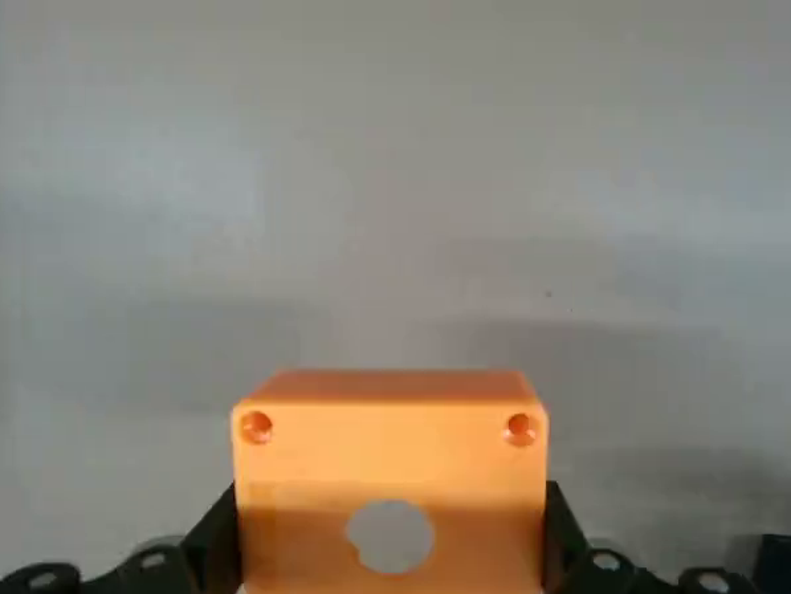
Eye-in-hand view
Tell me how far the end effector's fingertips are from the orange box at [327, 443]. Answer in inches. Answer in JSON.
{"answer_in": 1.7}
